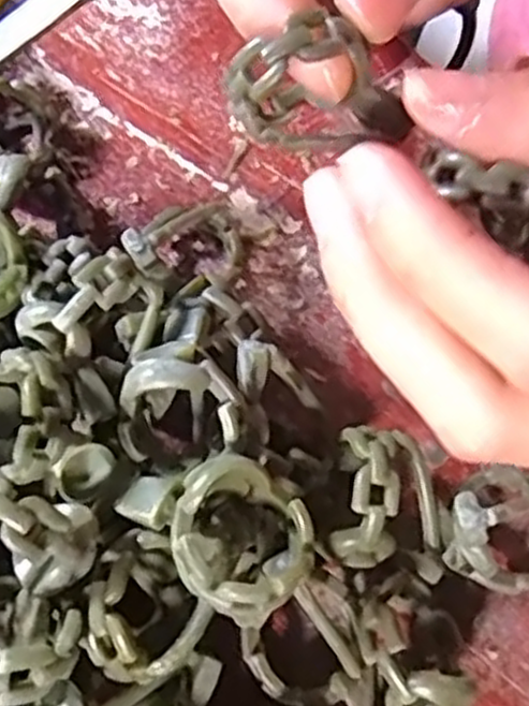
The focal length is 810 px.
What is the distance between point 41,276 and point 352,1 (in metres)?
0.079

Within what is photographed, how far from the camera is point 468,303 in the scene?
115 mm

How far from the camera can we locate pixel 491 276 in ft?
0.372

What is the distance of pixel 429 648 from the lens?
0.521 ft

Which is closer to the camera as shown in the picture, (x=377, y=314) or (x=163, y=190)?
(x=377, y=314)

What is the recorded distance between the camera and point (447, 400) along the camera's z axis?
0.127 metres

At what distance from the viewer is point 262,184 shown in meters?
0.198

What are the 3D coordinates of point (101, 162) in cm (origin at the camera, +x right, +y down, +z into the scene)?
(-4.1, -4.8, 19.9)

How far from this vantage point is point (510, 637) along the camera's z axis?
0.163 meters

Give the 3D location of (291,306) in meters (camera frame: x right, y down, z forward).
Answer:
(0.006, -0.011, 0.187)

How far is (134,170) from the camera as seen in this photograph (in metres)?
0.199

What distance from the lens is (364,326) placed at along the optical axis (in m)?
0.129

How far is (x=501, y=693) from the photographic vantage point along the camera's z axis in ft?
0.525

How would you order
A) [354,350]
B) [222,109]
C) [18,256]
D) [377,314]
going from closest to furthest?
1. [377,314]
2. [18,256]
3. [354,350]
4. [222,109]

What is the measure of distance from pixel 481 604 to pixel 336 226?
8.6cm

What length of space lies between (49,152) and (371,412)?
0.328ft

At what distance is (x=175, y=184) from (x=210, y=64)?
0.037 m

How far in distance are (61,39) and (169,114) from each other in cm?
3.9

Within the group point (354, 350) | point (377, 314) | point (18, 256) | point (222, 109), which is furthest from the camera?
point (222, 109)

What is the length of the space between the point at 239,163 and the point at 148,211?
26 millimetres

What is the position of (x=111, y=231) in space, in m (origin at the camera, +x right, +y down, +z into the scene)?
(-0.037, -0.030, 0.193)

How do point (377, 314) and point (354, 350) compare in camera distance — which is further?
point (354, 350)
